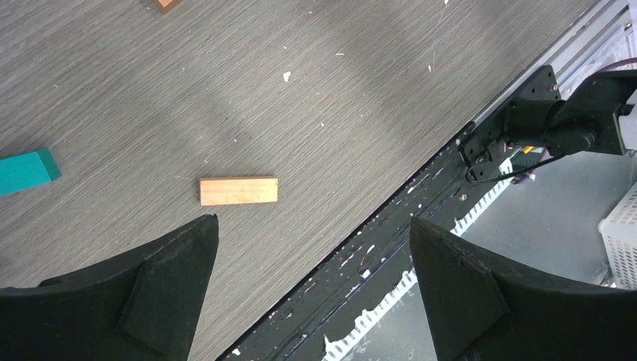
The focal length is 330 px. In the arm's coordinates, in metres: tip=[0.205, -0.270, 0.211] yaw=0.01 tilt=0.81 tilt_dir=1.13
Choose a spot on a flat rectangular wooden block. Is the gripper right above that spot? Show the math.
Flat rectangular wooden block: pixel (238, 191)
Going straight down, the gripper lands at: (235, 172)
Offset right in the image ≈ 0.000 m
Offset up in the image ≈ -0.017 m
Image right, in the arm's axes = (cos(yaw), sin(yaw)) = (cos(0.01), sin(0.01)) = (1.000, 0.010)
Image up, in the arm's axes = (-sin(yaw), cos(yaw)) = (-0.010, 1.000)
Move = offset right × image right + offset up × image up = 0.000 × (1.000, 0.010) + (-0.017) × (-0.010, 1.000) = (0.000, -0.017) m
New position = tip + move = (0.205, -0.270) + (0.000, -0.017) = (0.205, -0.287) m
Distance to move = √(0.000² + (-0.017)²) = 0.017 m
Lined up (within 0.02 m)? 0.017 < 0.02, so yes
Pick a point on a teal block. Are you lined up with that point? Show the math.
Teal block: pixel (26, 172)
Going straight down, the gripper lands at: (235, 172)
Offset right in the image ≈ -0.157 m
Offset up in the image ≈ 0.012 m
Image right, in the arm's axes = (cos(yaw), sin(yaw)) = (cos(0.01), sin(0.01)) = (1.000, 0.010)
Image up, in the arm's axes = (-sin(yaw), cos(yaw)) = (-0.010, 1.000)
Move = offset right × image right + offset up × image up = -0.157 × (1.000, 0.010) + 0.012 × (-0.010, 1.000) = (-0.157, 0.010) m
New position = tip + move = (0.205, -0.270) + (-0.157, 0.010) = (0.048, -0.260) m
Distance to move = √((-0.157)² + 0.010²) = 0.157 m
Lined up (within 0.02 m)? 0.157 ≥ 0.02, so no
